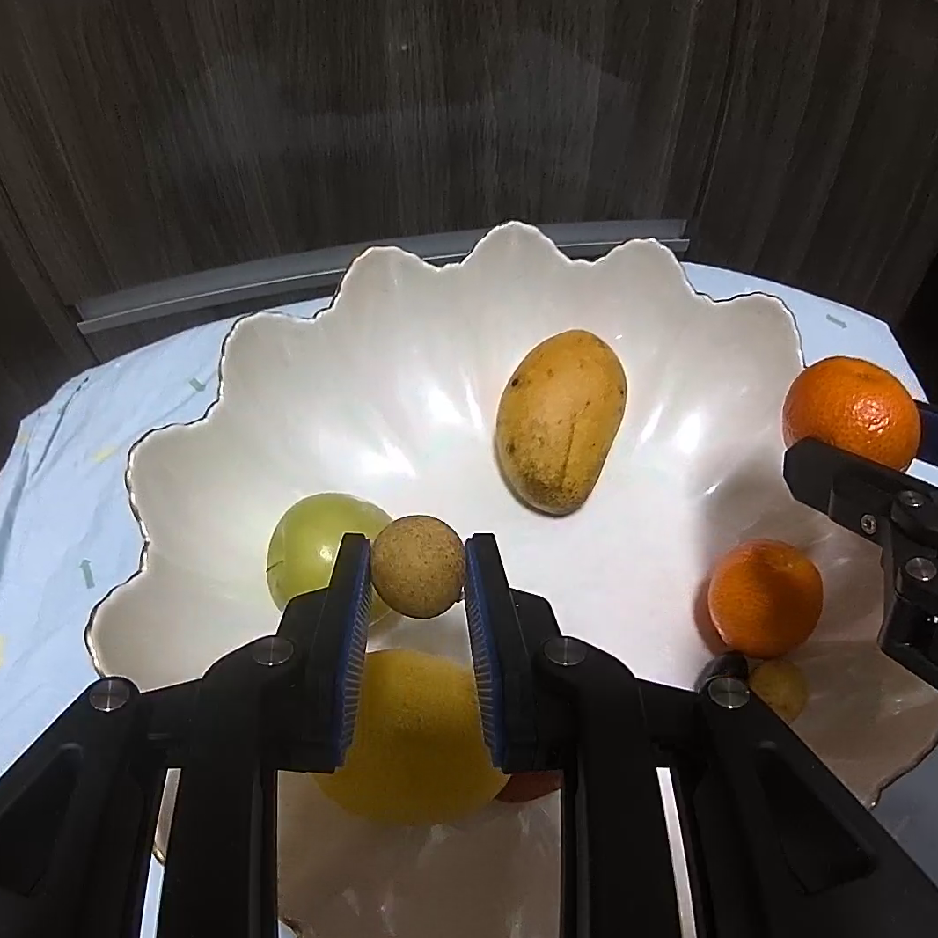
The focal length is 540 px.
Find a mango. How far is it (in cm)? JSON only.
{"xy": [559, 422], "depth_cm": 19.8}
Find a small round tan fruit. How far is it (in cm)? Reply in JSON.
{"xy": [418, 567], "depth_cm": 11.0}
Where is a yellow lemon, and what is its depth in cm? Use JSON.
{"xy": [414, 738], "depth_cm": 11.8}
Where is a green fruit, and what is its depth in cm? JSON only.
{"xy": [310, 548], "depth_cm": 15.8}
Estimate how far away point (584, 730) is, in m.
0.058
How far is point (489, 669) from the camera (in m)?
0.077
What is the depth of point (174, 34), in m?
0.266
